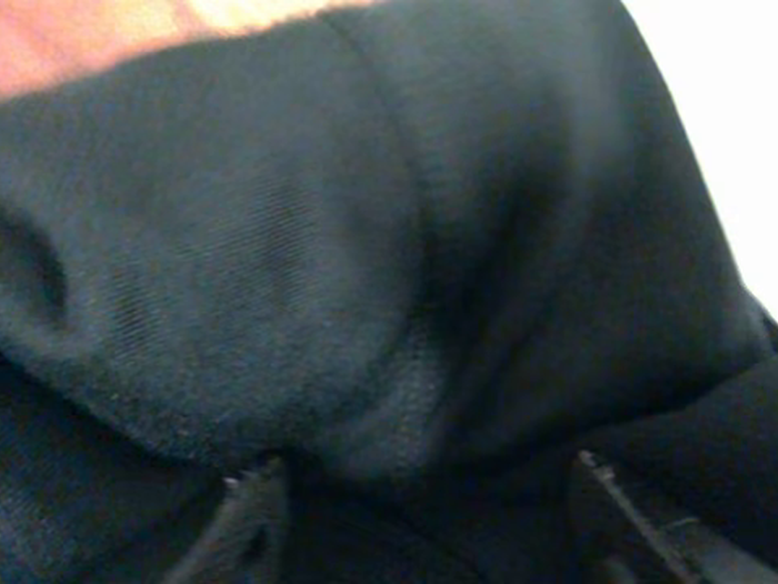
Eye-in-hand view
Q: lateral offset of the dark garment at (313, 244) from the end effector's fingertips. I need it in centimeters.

1.8 cm left

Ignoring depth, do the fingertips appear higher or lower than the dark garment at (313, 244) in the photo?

lower

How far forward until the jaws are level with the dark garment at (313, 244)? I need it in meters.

0.011 m

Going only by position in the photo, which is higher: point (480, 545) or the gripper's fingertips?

the gripper's fingertips

